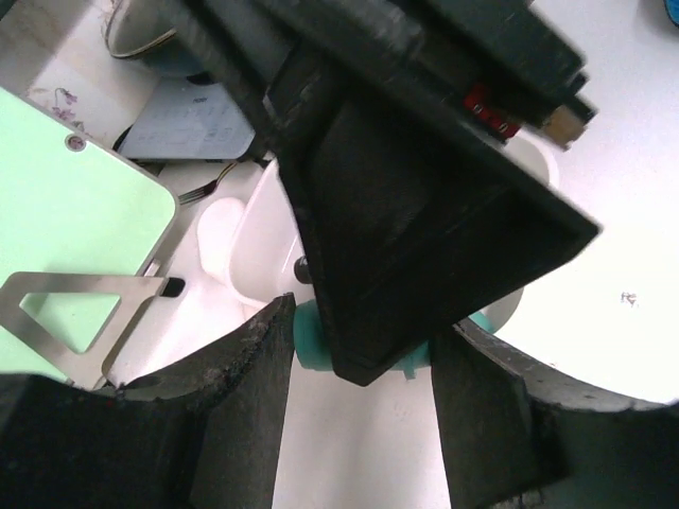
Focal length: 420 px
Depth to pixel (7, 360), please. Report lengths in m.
It's roughly 0.396 metres from the lens.
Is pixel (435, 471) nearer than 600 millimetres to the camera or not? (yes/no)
Yes
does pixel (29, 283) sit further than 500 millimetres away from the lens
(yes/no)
No
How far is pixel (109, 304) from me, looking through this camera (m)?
Its depth is about 0.424 metres.
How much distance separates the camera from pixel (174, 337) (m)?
0.437 metres or so.
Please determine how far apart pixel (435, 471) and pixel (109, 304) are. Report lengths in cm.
~35.0 centimetres
